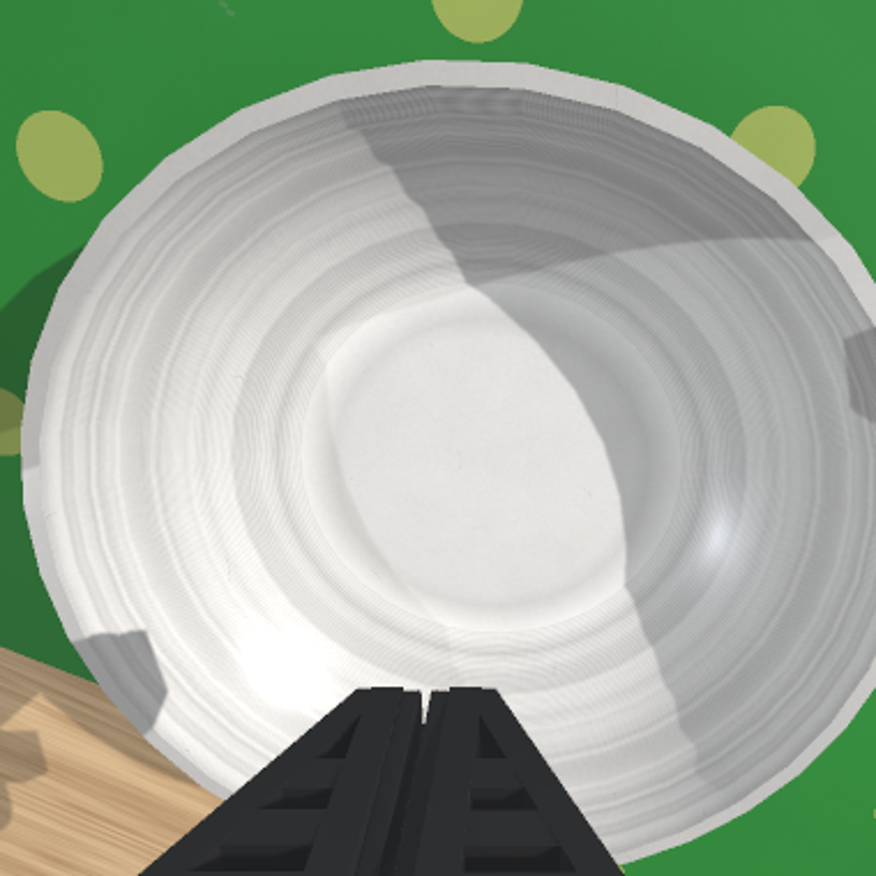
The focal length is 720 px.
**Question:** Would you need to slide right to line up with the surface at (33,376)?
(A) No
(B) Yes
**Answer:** A

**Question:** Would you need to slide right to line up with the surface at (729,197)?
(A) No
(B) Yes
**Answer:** B

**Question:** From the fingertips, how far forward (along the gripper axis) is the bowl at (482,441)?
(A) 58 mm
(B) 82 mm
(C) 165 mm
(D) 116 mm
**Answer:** B

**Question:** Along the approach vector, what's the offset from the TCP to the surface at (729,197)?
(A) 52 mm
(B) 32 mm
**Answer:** A

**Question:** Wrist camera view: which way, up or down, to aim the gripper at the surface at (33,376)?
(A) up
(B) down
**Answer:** A

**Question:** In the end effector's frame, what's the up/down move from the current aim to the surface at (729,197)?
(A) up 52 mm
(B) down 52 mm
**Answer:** A

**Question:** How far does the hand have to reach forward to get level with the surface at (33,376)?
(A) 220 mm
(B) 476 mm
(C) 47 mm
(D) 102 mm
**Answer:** C

